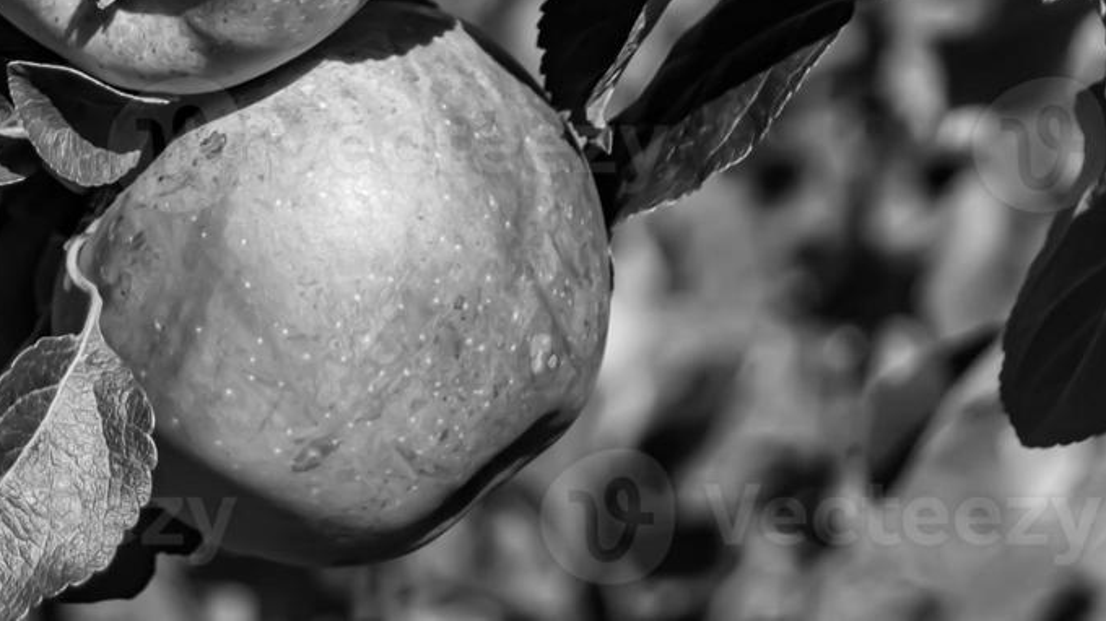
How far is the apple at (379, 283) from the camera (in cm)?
74.7
